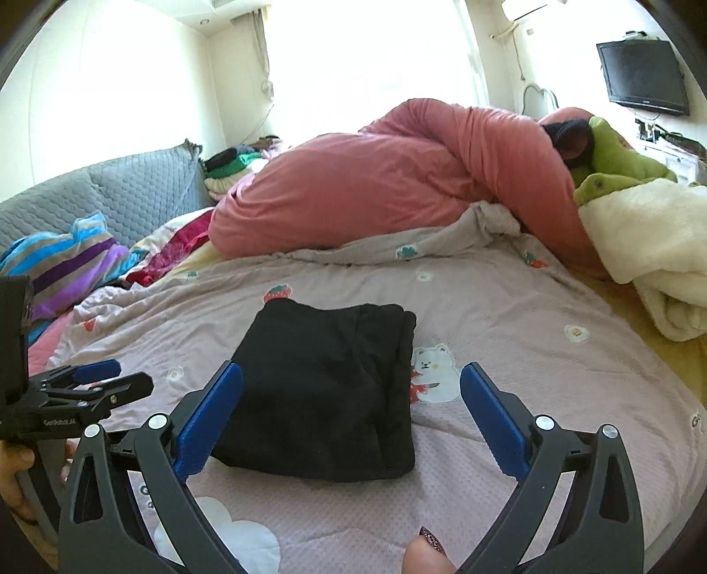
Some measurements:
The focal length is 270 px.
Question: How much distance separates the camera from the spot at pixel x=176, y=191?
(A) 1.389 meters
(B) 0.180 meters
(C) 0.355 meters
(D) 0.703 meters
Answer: A

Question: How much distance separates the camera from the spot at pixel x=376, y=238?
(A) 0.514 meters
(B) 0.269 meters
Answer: A

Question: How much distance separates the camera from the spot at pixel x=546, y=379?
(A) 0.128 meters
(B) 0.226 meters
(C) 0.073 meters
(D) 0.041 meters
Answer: B

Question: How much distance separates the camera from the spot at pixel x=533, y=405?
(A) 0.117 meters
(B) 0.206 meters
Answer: B

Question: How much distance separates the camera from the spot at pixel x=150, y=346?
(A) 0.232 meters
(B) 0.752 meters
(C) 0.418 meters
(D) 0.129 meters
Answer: C

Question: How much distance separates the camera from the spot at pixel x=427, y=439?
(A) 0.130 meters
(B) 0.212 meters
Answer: B

